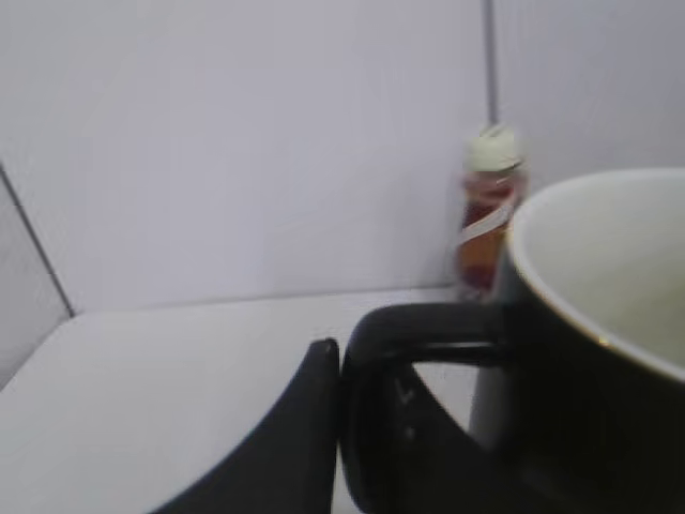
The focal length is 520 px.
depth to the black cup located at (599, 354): 7.3 cm
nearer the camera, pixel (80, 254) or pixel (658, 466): pixel (658, 466)
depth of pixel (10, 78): 40.3 cm
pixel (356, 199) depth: 42.4 cm
